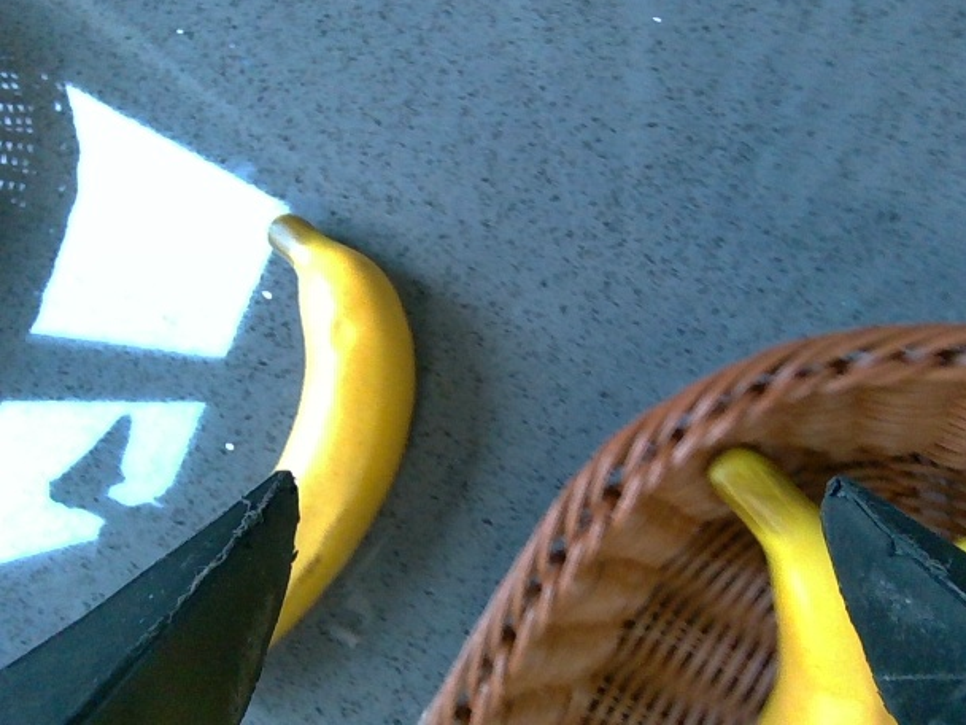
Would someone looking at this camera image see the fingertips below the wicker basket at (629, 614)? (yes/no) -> No
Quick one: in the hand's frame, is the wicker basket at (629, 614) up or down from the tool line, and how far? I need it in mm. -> 120 millimetres down
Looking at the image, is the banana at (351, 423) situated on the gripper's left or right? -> Left
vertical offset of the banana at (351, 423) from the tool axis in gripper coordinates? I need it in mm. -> 65 millimetres down
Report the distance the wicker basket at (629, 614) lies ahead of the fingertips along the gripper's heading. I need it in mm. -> 68 millimetres
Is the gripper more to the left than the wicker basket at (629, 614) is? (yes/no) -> Yes
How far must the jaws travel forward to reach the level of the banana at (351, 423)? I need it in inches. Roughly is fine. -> 4 inches
